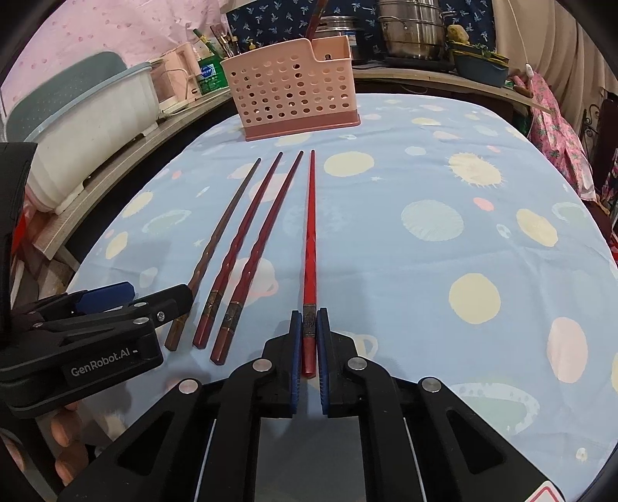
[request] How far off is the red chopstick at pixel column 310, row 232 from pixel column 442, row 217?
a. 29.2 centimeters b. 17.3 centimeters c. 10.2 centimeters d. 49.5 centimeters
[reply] c
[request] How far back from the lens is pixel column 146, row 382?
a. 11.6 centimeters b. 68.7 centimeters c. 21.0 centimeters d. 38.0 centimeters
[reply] a
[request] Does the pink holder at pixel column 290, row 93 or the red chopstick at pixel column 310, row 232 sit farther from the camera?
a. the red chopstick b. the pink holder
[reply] b
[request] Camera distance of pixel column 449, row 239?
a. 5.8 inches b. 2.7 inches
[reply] a
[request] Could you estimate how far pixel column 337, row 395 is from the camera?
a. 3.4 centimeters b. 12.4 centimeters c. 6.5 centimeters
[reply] c
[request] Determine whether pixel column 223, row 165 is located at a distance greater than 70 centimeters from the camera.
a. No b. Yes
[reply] a
